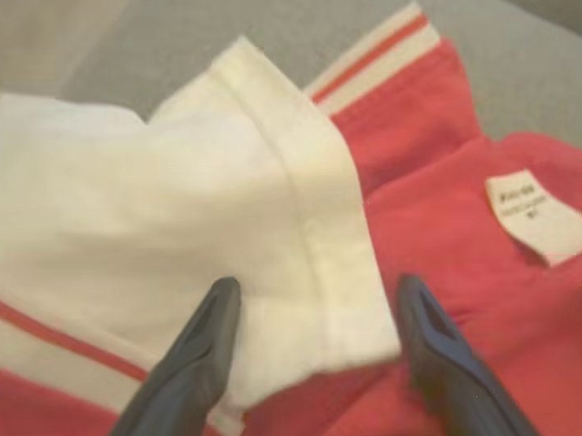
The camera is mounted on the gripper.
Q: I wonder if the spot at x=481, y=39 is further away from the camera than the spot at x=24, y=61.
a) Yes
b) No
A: b) No
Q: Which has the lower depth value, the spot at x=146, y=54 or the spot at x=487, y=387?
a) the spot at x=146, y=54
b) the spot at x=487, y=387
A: b) the spot at x=487, y=387
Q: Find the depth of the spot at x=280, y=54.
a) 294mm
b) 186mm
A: b) 186mm
